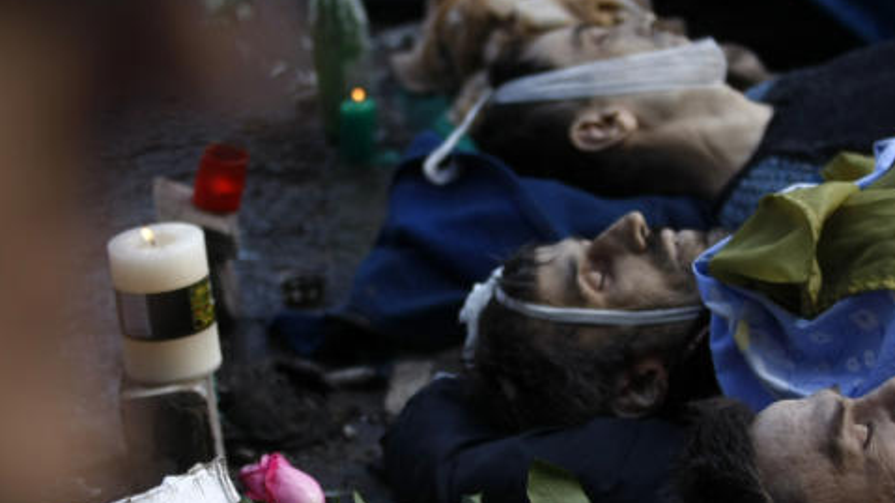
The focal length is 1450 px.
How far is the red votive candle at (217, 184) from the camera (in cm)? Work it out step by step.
Endpoints: (220, 143), (220, 217)
Real size ≈ 19.7 cm
Size in pixels = 217 − 143 = 74 px
Distance = focal length × real size / size in pixels = 1450 × 19.7 / 74 = 386.0 cm
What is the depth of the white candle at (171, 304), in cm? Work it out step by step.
Endpoints: (153, 223), (175, 385)
Real size ≈ 33.2 cm
Size in pixels = √((175 − 153)² + (385 − 223)²) = 163 px
Distance = focal length × real size / size in pixels = 1450 × 33.2 / 163 = 295.3 cm
